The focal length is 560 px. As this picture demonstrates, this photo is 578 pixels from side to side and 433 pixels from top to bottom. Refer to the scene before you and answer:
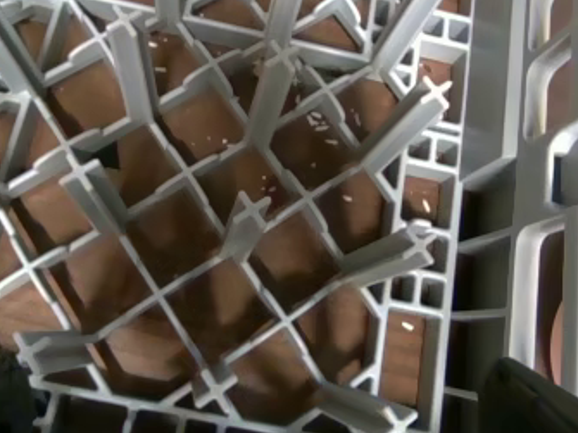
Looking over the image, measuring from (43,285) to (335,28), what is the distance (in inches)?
7.28

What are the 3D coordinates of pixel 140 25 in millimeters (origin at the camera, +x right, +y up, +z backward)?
(-70, 90, -256)

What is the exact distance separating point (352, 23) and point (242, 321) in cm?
15.4

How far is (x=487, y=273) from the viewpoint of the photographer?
0.802ft

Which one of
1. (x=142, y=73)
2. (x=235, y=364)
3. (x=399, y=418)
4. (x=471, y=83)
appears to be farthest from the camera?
(x=471, y=83)

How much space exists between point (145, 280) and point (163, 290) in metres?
0.01

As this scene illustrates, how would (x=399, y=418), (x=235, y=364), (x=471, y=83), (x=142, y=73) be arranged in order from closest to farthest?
(x=399, y=418), (x=142, y=73), (x=235, y=364), (x=471, y=83)

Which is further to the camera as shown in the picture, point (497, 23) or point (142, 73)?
point (497, 23)

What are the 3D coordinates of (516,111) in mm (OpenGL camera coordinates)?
(94, 44, -236)

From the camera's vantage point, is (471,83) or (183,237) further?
(471,83)

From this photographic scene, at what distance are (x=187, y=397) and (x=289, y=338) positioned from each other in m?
0.05

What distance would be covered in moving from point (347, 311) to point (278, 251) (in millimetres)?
41

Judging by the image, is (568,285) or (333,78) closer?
(568,285)

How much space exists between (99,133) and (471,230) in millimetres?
175

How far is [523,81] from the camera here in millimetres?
235

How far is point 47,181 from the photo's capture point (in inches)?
9.78

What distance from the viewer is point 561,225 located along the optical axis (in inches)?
7.76

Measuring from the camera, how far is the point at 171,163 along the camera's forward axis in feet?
0.83

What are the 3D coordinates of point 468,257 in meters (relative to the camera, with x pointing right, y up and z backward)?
(0.080, -0.018, -0.258)

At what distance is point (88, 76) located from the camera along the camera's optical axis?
0.847 feet

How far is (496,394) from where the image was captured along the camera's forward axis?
0.10 m

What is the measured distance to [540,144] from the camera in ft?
0.69

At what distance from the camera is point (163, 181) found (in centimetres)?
25.4
